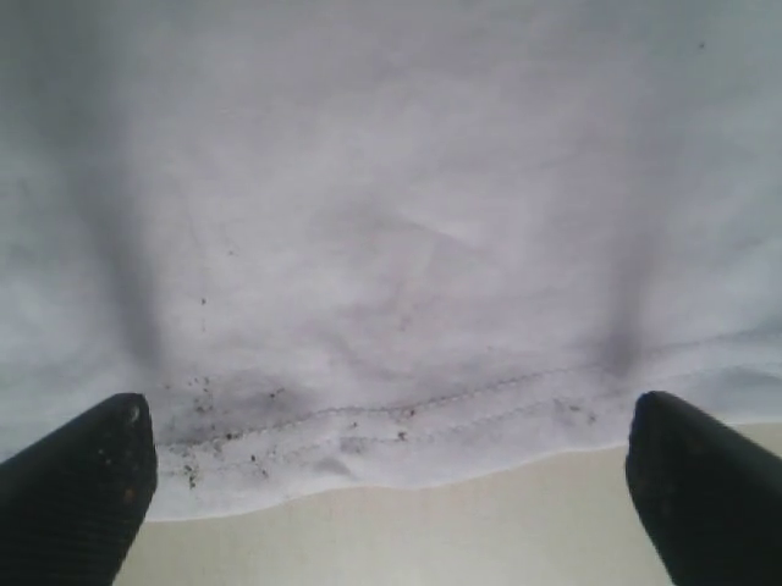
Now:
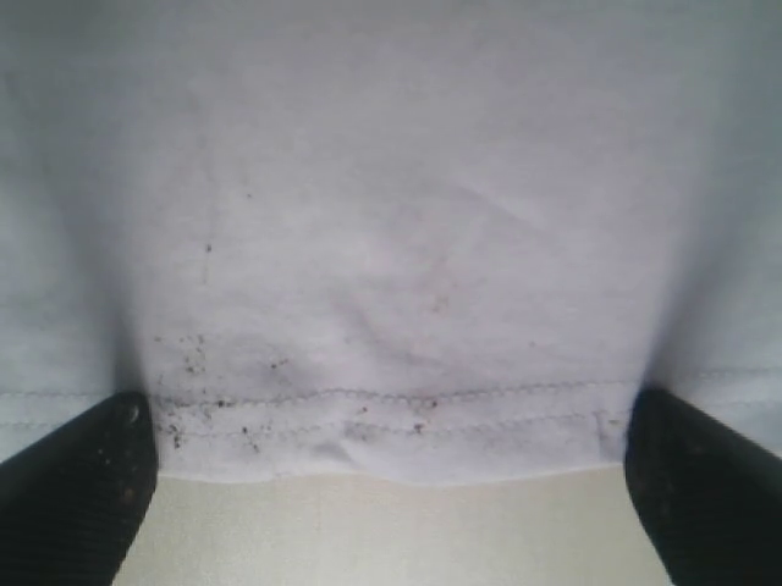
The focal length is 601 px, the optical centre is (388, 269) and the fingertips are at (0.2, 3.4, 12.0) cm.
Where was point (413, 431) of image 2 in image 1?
[398, 439]
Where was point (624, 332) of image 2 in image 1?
[569, 326]
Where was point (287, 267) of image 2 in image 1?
[272, 308]
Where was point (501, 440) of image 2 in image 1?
[477, 437]
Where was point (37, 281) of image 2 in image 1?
[59, 348]
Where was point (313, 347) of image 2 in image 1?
[303, 374]
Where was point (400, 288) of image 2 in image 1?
[369, 314]
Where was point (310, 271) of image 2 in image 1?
[292, 309]
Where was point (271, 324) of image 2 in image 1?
[265, 358]
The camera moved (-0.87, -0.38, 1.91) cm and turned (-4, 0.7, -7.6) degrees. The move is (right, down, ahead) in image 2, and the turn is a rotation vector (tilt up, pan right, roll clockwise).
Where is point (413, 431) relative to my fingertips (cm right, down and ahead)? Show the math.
In image 1: (398, 439)
Lens distortion: small
With the camera's turn undone = (398, 439) rotated by (4, -0.7, 7.6) degrees = (371, 394)
Disparity in x = 371 − 413 = -42 px
Pixels from centre = 371 − 388 = -17 px
Depth = (focal length × move right − pixels from centre × move ahead) ÷ disparity = (601 × (-0.87) − (-17) × 1.91) ÷ (-42) = (-522.87 − (-32.47)) ÷ (-42) = -490.4 ÷ (-42) = 11.7 cm
Right of the camera = (x − centre x) × depth ÷ focal length = (413 − 388) × 11.7 ÷ 601 = 0.5 cm
Down from the camera = (y − centre y) × depth ÷ focal length = (431 − 269) × 11.7 ÷ 601 = 3.2 cm
Offset = (right, down, depth) − fingertips = (0.5, 3.2, 11.7) − (0.2, 3.4, 12.0) = (0.3, -0.2, -0.3) cm
If I closed now, would that point be between the fingertips? yes
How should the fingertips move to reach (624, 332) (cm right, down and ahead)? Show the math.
In image 1: (569, 326)
Lens distortion: small
With the camera's turn undone = (569, 326) rotated by (4, -0.7, 7.6) degrees = (554, 307)
Disparity in x = 554 − 624 = -70 px
Pixels from centre = 554 − 388 = 166 px
Depth = (focal length × move right − pixels from centre × move ahead) ÷ disparity = (601 × (-0.87) − 166 × 1.91) ÷ (-70) = (-522.87 − 317.06) ÷ (-70) = -839.93 ÷ (-70) = 12.0 cm
Right of the camera = (x − centre x) × depth ÷ focal length = (624 − 388) × 12.0 ÷ 601 = 4.7 cm
Down from the camera = (y − centre y) × depth ÷ focal length = (332 − 269) × 12.0 ÷ 601 = 1.3 cm
Offset = (right, down, depth) − fingertips = (4.7, 1.3, 12.0) − (0.2, 3.4, 12.0) = (4.5, -2.1, 0.0) cm
If I closed now, would that point be between the fingertips? no
